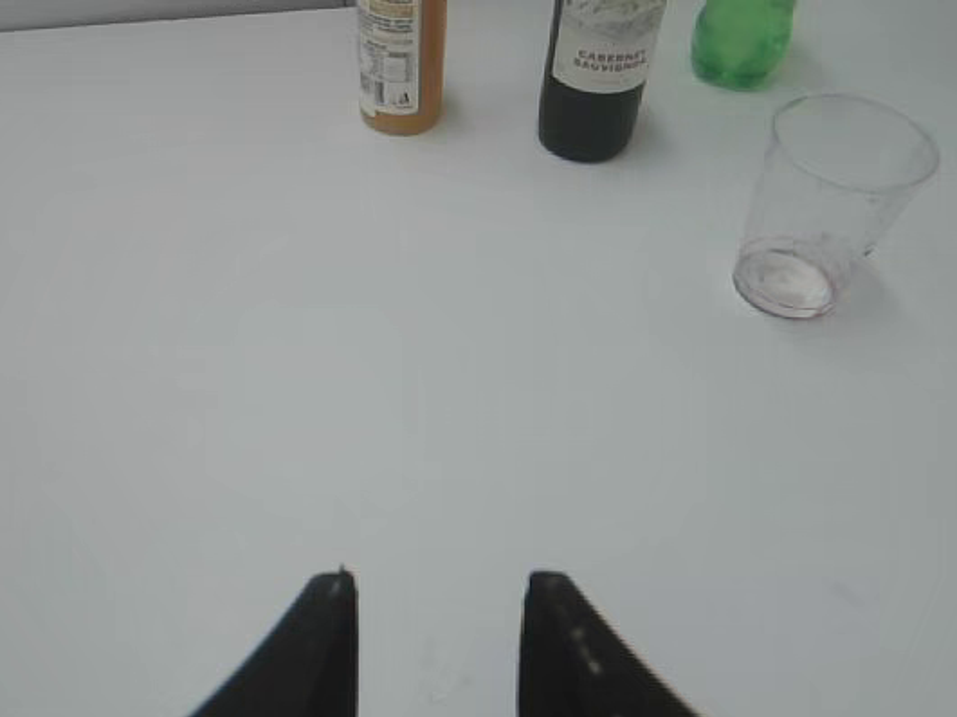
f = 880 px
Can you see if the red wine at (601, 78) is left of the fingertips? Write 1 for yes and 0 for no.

0

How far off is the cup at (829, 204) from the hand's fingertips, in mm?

340 millimeters.

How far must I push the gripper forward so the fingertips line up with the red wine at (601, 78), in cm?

40.4 centimeters.

